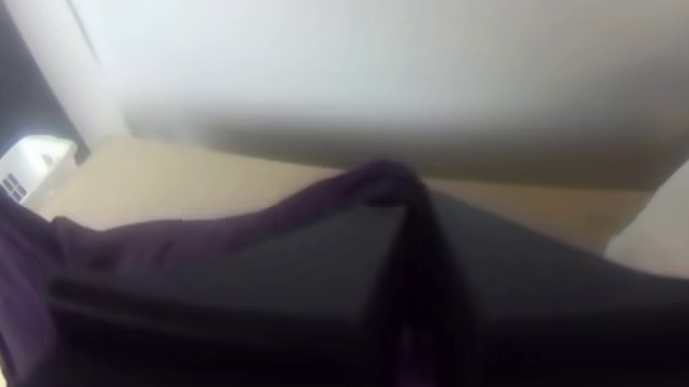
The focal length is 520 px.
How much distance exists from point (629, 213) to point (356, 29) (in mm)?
474

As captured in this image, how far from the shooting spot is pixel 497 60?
0.654 m

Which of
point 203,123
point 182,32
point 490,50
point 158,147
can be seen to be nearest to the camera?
point 490,50

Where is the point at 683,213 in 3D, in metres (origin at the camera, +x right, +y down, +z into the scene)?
(0.260, 0.029, 0.343)

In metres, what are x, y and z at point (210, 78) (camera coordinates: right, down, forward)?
(-0.282, -0.227, 1.033)

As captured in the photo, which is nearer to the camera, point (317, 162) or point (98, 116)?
point (317, 162)

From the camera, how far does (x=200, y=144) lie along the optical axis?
127.6 centimetres

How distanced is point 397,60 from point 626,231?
460mm

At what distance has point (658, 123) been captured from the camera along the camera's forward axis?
23.55 inches

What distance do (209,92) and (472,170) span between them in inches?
22.96

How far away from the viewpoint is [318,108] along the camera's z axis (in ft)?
3.012

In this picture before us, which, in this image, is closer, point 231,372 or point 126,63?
point 231,372

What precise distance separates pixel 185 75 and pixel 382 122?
490 mm

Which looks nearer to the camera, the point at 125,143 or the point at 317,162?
the point at 125,143

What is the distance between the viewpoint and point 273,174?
0.699 metres

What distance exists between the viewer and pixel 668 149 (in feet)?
2.029

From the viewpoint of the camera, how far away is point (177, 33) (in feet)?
3.235

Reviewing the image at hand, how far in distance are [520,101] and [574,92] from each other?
0.269 ft

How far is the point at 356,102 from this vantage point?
33.65 inches

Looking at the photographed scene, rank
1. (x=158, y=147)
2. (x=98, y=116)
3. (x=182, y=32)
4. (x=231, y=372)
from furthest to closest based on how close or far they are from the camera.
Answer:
(x=98, y=116) > (x=182, y=32) > (x=158, y=147) > (x=231, y=372)

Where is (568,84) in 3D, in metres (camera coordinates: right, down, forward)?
(0.295, -0.137, 0.626)

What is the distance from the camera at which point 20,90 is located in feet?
5.330

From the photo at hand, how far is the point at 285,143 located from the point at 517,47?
560mm
